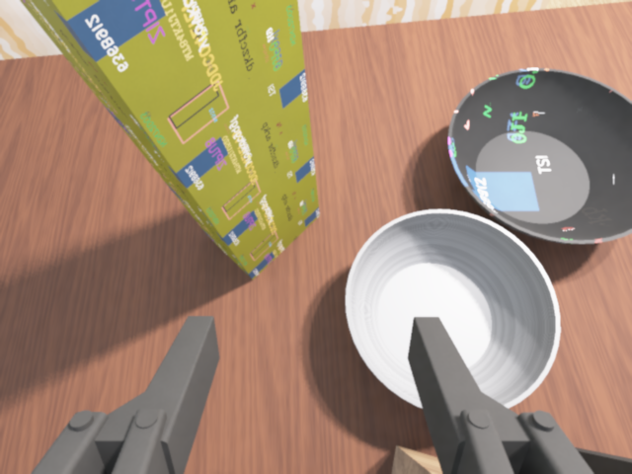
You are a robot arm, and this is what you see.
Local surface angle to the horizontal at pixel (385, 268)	50°
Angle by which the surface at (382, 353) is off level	50°
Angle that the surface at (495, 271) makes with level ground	55°
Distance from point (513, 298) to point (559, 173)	115 mm
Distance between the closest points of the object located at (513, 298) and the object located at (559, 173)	5 mm
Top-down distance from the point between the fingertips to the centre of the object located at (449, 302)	81 mm
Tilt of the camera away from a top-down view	23°
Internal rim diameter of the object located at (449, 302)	116 mm
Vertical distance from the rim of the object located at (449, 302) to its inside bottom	40 mm
